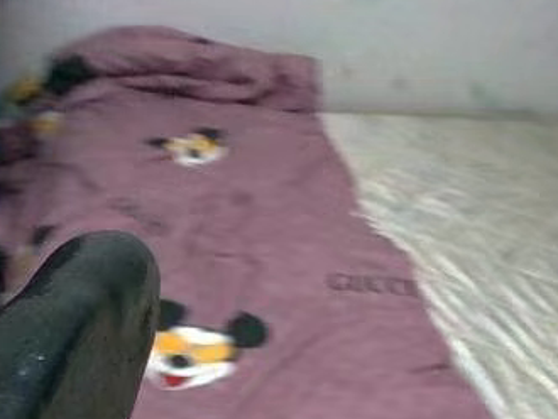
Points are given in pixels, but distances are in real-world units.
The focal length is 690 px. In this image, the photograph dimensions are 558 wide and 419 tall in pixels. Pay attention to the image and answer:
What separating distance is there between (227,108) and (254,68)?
3.77 inches

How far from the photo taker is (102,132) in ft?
3.606

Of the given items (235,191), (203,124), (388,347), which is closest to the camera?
(388,347)

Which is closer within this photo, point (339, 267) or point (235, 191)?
point (339, 267)

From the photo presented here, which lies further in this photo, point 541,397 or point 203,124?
point 203,124

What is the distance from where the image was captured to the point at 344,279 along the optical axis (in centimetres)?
81.1

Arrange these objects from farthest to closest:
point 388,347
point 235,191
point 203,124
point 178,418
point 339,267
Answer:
point 203,124, point 235,191, point 339,267, point 388,347, point 178,418

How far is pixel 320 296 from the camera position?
0.778 m

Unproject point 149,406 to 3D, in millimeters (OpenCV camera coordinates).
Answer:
(-114, 175, 610)

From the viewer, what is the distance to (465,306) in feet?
2.686

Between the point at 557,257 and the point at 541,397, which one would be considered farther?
the point at 557,257

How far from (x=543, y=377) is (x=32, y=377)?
2.401 feet

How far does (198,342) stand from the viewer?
27.45 inches

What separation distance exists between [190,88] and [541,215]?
64.6 cm

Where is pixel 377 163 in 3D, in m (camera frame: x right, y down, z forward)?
(0.174, -0.081, 1.199)

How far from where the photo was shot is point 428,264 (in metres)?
0.901

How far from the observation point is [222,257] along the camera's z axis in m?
0.827

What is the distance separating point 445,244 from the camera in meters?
0.953

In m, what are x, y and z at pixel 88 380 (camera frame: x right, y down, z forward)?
(-0.020, 0.018, 0.074)

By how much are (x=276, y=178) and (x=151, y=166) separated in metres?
0.182

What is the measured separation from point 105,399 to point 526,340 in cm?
76.0

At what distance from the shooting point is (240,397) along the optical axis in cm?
62.8

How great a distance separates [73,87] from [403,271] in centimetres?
69.6
